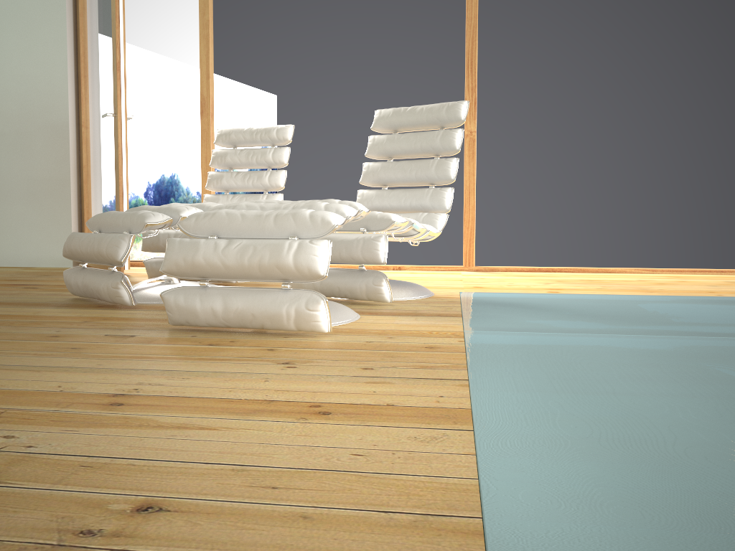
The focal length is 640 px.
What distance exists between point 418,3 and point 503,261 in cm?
185

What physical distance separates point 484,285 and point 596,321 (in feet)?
3.96

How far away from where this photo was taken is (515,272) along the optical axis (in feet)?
14.2

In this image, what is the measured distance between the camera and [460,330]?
2.09m

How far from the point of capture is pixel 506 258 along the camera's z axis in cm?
437

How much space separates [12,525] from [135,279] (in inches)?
124

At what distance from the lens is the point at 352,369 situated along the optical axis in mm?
1550

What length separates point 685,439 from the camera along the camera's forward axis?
106 centimetres

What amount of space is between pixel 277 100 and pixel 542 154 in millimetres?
1879

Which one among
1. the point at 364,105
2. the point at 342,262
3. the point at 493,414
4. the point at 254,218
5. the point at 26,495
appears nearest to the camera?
the point at 26,495

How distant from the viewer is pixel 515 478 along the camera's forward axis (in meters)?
0.90

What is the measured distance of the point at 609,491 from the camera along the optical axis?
2.81 ft

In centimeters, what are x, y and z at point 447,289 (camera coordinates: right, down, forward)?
(41, 17, 328)

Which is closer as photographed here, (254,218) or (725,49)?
(254,218)

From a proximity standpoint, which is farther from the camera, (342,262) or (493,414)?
(342,262)

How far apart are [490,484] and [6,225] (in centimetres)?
477

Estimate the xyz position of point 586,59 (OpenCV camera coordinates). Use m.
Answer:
(1.46, -1.31, 4.22)

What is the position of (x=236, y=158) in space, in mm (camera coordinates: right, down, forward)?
(-846, -630, 4109)

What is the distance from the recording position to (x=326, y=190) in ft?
14.8

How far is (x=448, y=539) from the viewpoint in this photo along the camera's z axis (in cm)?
73

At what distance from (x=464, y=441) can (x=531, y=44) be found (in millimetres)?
3770

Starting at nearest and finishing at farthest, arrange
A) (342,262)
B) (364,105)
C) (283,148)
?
(342,262), (283,148), (364,105)

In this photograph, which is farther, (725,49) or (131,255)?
(131,255)
